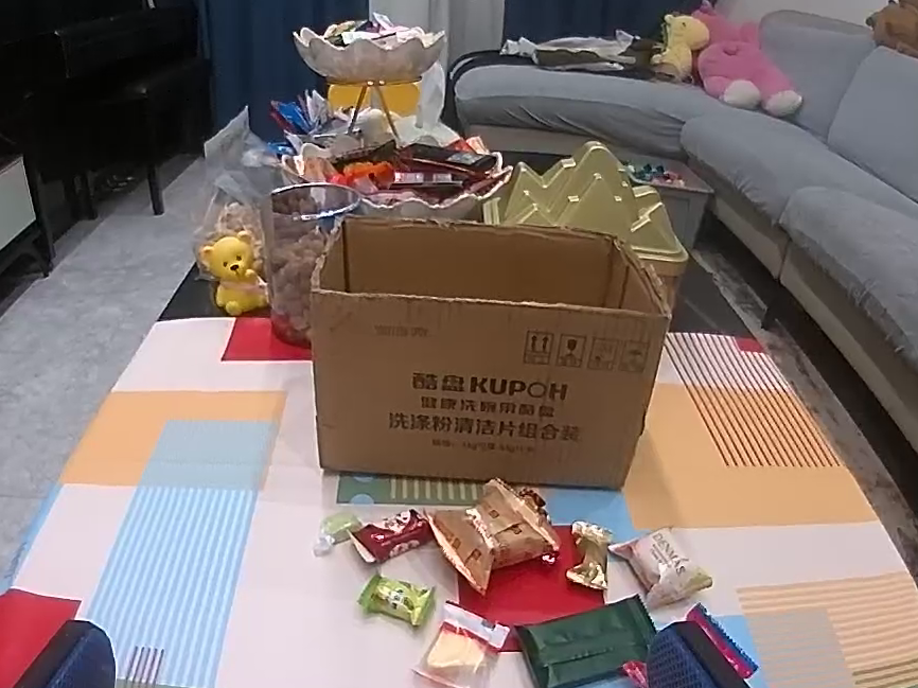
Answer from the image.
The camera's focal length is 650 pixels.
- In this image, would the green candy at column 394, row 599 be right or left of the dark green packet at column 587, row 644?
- left
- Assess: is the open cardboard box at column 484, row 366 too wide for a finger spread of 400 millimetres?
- no
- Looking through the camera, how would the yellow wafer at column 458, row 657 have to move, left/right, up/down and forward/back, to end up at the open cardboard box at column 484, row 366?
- 22 millimetres right; 173 millimetres up; 53 millimetres forward
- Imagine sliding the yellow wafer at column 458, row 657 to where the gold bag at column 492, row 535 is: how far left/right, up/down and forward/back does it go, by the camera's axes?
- 23 millimetres right; 67 millimetres up; 31 millimetres forward
